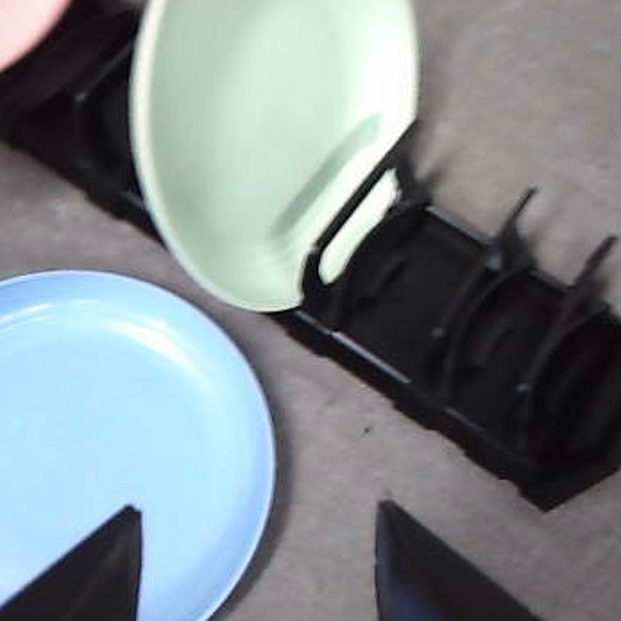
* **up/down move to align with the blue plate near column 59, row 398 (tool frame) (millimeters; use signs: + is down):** 107
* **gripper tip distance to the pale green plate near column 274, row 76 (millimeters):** 328
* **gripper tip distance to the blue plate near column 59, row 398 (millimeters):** 308
